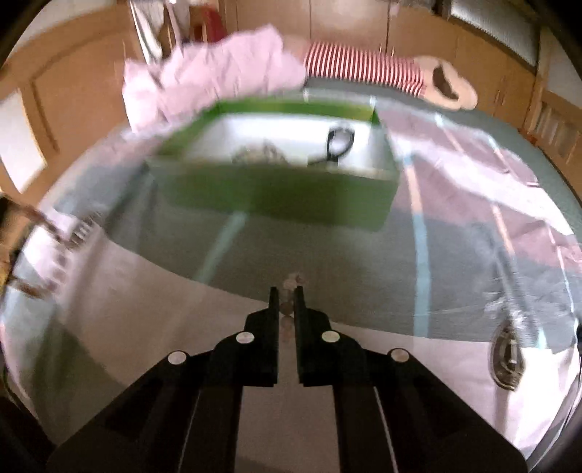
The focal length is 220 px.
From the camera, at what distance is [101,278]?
0.643ft

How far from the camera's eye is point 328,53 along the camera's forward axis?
26.78 inches

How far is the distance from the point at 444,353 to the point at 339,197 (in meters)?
0.179

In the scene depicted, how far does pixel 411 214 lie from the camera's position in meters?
0.246

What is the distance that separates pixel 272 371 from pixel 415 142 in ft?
1.514

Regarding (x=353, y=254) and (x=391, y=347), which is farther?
(x=353, y=254)

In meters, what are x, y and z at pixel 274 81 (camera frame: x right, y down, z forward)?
(-0.038, -0.434, 0.514)

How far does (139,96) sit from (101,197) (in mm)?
329

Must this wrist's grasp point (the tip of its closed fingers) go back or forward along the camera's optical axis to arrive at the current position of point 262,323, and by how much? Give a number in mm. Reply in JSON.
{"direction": "back", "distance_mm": 44}

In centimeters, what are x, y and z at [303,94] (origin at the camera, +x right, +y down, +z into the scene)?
(4.3, -40.3, 54.2)

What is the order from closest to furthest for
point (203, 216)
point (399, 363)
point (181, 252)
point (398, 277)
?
point (399, 363) < point (398, 277) < point (181, 252) < point (203, 216)

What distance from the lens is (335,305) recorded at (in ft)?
0.595

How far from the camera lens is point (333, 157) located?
1.027ft

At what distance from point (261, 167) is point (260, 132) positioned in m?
0.212

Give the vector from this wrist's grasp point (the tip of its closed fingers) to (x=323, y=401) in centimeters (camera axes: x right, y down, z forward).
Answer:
(2.5, 8.5, 0.2)

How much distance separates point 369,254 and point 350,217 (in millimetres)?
43

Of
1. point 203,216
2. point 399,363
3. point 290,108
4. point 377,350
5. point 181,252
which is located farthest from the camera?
point 290,108

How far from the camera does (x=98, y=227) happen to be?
22.4 cm

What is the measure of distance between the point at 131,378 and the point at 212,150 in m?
0.343

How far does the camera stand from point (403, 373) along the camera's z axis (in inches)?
2.04

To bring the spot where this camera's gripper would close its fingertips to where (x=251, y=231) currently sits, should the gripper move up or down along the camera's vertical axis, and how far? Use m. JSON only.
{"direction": "up", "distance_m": 0.042}

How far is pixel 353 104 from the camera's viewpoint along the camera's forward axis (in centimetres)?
30.1

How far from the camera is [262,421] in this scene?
0.122m

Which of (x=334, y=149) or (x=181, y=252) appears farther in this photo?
(x=334, y=149)

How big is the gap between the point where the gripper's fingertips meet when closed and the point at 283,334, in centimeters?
5.4

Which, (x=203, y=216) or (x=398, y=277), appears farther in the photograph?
(x=203, y=216)

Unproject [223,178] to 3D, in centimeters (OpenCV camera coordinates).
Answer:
(-6.4, -5.9, 21.4)
